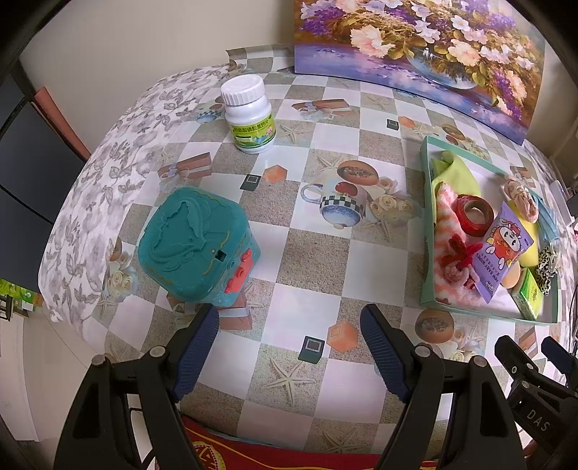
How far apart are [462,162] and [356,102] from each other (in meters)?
0.21

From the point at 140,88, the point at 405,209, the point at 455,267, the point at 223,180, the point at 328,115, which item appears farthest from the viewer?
the point at 140,88

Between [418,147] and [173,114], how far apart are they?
46.8cm

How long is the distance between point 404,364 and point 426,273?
16.1 cm

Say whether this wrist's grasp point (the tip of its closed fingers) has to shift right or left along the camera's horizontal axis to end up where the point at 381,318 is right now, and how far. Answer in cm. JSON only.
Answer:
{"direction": "right", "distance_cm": 4.4}

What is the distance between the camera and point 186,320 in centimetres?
21.3

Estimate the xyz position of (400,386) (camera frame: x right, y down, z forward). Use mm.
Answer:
(40, 50, 61)

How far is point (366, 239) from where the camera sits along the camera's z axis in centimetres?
22.9

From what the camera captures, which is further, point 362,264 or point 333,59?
point 333,59

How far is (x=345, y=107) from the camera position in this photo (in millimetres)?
310

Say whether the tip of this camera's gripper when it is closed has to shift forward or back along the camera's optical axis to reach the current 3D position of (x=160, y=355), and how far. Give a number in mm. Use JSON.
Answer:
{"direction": "back", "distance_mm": 62}

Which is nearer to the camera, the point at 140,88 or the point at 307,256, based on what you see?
the point at 307,256

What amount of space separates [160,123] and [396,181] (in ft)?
1.49

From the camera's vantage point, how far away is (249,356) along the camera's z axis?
0.645 feet

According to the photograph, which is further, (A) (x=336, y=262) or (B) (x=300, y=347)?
(A) (x=336, y=262)

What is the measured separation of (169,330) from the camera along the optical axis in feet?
0.69

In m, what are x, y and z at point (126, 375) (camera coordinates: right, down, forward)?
(-0.061, 0.048, 0.057)

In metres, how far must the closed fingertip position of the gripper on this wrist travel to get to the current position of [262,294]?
0.09

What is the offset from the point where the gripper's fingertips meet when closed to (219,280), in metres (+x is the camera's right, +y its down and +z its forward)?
(-0.047, -0.012, 0.016)

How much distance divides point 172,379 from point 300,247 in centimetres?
18.6

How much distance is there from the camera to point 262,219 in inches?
9.74

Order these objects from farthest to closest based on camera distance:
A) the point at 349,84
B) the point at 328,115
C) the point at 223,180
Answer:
the point at 349,84, the point at 328,115, the point at 223,180

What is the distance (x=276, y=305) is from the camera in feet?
0.70

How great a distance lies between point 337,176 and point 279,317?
0.18 meters

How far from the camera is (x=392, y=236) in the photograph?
227 mm

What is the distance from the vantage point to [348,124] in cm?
29.3

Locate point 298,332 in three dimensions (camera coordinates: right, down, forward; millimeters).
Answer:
(10, 81, 202)
